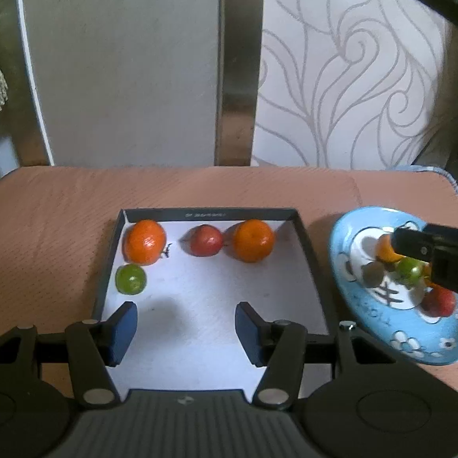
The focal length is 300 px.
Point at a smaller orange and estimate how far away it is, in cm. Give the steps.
Position in the image: (254, 239)
Endpoints: (253, 219), (253, 262)
Size in pixels = 262 − 219 = 43 px
Physical size ≈ 4.0 cm
Distance from the camera = focal length × physical size ÷ size in pixels = 300 × 4.0 ÷ 43 = 27.9 cm
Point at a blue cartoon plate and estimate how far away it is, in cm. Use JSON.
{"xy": [388, 310], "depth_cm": 23.1}
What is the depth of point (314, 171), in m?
0.413
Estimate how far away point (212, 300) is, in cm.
25.1
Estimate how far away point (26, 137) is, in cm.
41.9
